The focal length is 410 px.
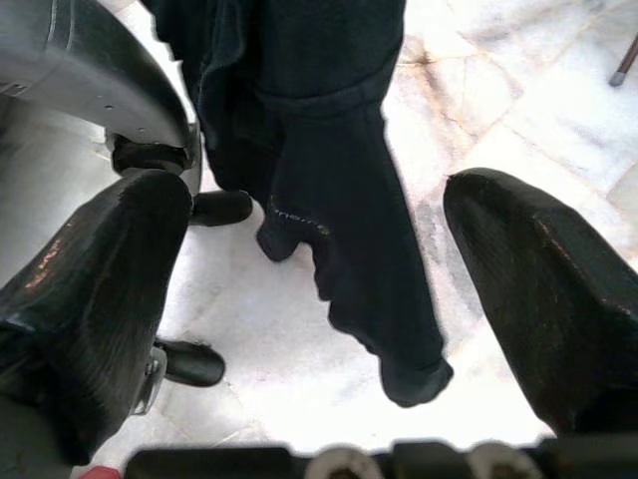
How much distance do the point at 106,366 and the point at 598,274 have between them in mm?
77

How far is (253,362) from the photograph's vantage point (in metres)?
0.698

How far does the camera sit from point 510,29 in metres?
0.902

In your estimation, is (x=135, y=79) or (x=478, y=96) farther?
(x=478, y=96)

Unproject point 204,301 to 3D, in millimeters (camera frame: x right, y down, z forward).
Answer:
(-205, 122, 721)

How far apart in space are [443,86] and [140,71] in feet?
2.281

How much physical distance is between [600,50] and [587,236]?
109.8cm

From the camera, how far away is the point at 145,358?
8.3cm

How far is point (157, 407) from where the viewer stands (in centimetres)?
67.5

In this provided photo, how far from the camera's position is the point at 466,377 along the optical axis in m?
0.704

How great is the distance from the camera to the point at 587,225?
7.3cm

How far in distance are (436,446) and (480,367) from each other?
740 millimetres

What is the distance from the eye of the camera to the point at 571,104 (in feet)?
2.834

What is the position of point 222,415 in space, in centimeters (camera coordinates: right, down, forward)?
(-16.2, 30.5, 67.3)

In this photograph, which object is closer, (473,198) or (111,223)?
(111,223)

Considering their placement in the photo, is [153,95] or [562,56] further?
[562,56]

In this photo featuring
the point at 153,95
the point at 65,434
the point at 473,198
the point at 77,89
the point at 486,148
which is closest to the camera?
the point at 65,434

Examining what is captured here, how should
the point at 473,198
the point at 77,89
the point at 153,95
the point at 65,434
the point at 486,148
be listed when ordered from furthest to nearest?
the point at 486,148
the point at 153,95
the point at 77,89
the point at 473,198
the point at 65,434

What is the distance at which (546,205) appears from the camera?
0.074 metres

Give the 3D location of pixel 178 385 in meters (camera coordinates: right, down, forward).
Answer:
(-0.240, 0.259, 0.685)

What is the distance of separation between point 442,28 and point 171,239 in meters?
0.976

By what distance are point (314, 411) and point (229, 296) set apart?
0.246 meters

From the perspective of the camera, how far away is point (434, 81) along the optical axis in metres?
0.861
